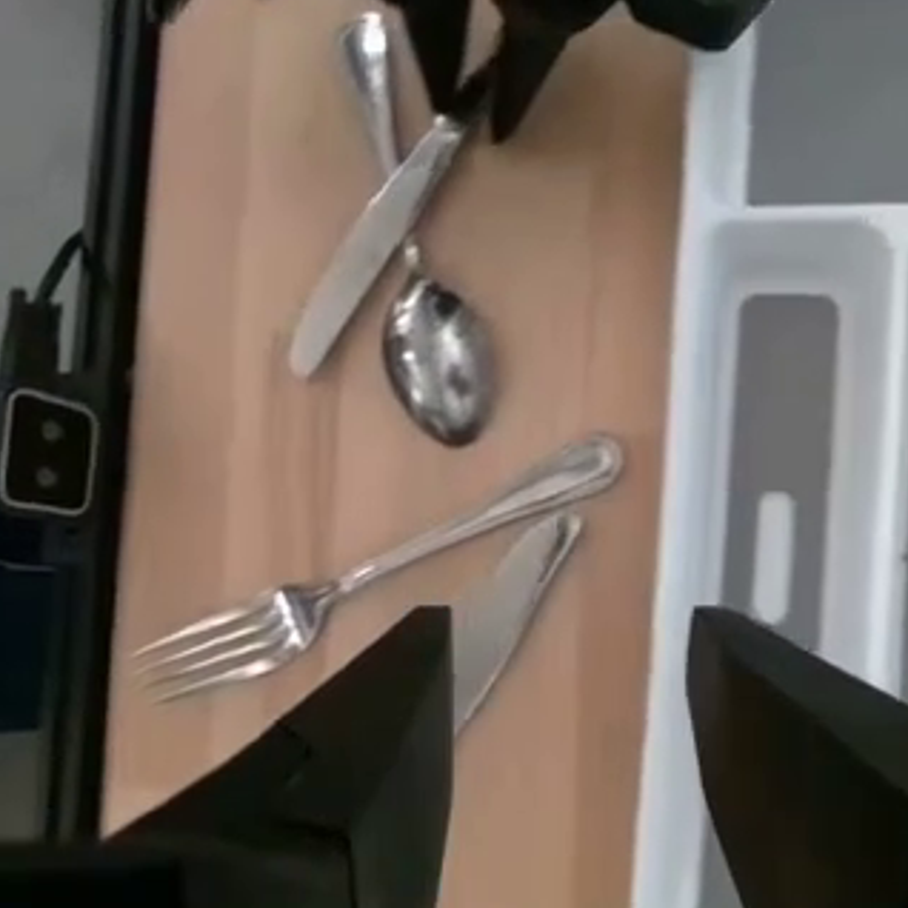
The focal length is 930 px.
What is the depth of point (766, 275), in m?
0.308
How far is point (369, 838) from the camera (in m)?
0.061
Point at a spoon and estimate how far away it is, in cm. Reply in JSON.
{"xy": [435, 344], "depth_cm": 34.3}
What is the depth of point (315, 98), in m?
0.370
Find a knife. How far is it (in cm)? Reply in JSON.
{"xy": [492, 618], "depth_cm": 32.7}
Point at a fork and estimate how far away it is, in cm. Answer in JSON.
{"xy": [255, 635], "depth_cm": 34.9}
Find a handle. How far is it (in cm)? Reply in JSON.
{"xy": [581, 472], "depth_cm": 32.4}
